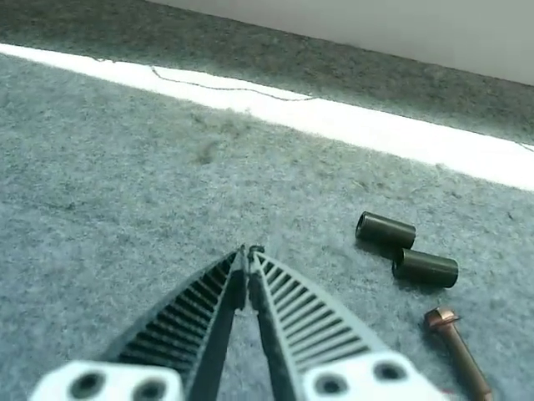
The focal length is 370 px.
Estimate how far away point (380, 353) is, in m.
0.079
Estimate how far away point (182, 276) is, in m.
0.215
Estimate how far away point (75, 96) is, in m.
0.305
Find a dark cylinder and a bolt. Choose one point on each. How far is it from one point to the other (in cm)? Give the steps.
Dark cylinder: pixel (415, 266), depth ≈ 22.6 cm
Bolt: pixel (440, 319), depth ≈ 20.6 cm
Offset across the image ≈ 2.5 cm
Depth offset = 22.6 - 20.6 = 2.0 cm
Distance = sqrt(offset across the image^2 + depth offset^2) = sqrt(2.5^2 + 2.0^2) = 3.2 cm
